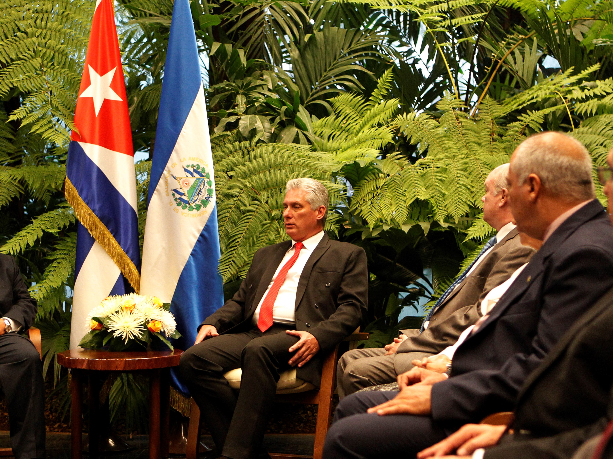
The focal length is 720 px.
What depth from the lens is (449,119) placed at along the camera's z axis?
14.3 feet

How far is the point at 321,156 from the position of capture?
13.5ft

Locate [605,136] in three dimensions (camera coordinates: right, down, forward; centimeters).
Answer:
(166, -52, 404)

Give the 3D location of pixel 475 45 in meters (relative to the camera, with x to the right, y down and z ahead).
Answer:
(1.23, -1.34, 5.27)

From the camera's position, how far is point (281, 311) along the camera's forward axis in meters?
3.59

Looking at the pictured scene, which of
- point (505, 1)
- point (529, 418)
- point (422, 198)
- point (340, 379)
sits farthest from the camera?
point (505, 1)

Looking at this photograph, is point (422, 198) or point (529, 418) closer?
point (529, 418)

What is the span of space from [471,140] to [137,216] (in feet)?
6.61

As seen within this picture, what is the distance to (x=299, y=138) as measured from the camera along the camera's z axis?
4.67m

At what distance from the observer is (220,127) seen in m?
4.55

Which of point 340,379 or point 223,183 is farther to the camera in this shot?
point 223,183

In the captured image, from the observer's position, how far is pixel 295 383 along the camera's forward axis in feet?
10.9

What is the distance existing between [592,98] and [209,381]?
2.79 m

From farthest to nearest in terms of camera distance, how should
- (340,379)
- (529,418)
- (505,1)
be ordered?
(505,1), (340,379), (529,418)

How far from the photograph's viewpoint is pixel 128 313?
3528 mm

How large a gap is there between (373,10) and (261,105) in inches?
57.3

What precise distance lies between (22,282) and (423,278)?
235 cm

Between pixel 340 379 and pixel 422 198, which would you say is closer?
pixel 340 379

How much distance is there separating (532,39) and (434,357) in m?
3.36

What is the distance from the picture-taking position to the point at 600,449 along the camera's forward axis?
1184mm

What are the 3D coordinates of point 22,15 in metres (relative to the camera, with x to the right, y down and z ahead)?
(-1.77, -1.33, 4.44)

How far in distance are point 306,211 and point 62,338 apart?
70.8 inches

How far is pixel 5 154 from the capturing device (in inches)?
188
